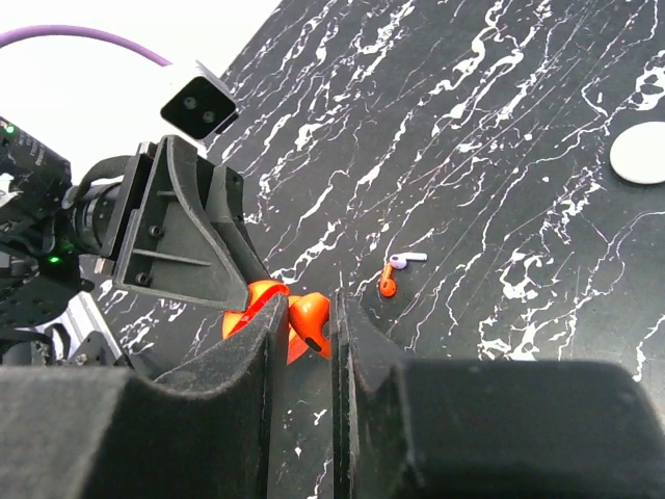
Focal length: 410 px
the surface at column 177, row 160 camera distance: 248 millimeters
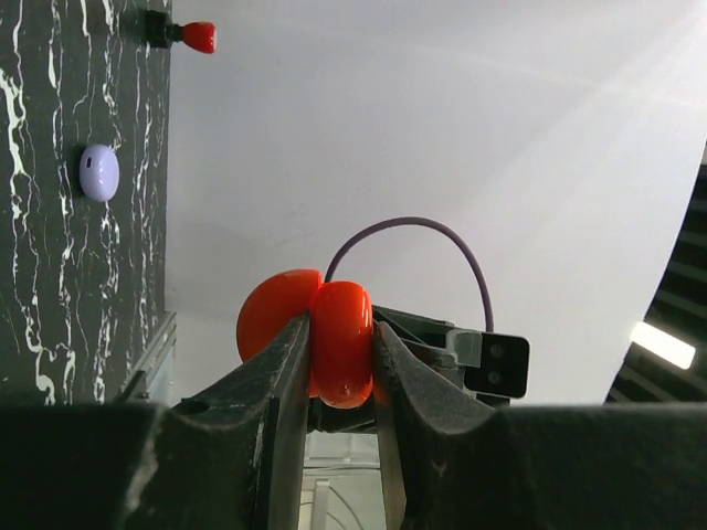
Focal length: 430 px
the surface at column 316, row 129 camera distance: 716 millimeters
